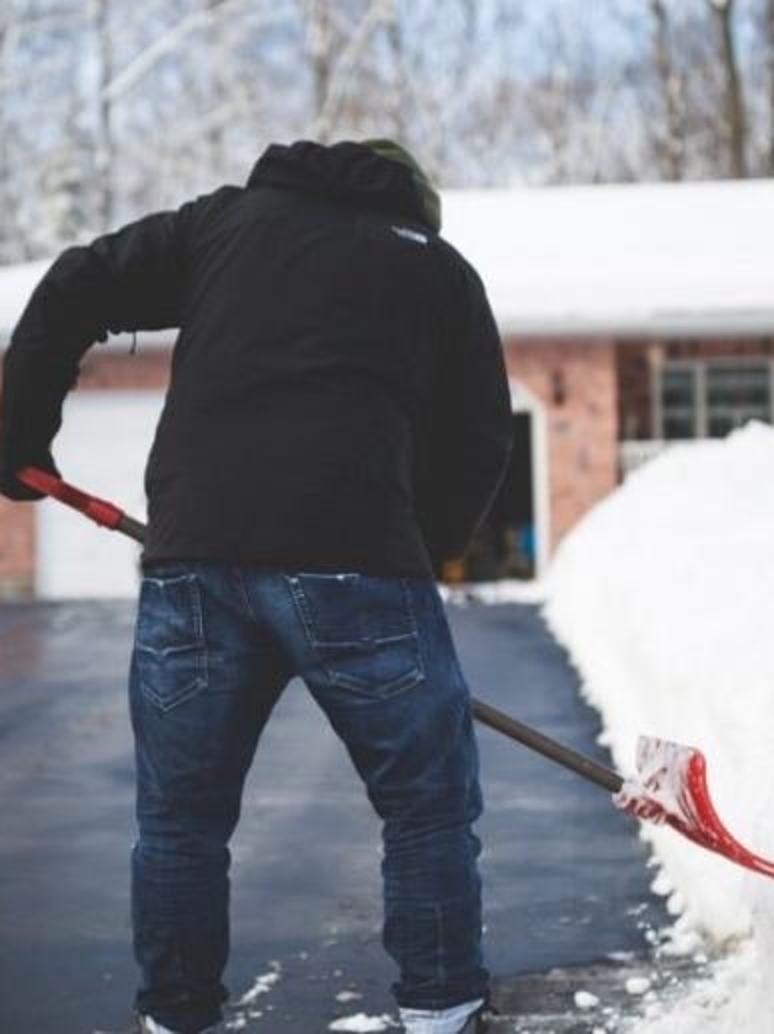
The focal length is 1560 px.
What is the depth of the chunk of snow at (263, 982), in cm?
365.8
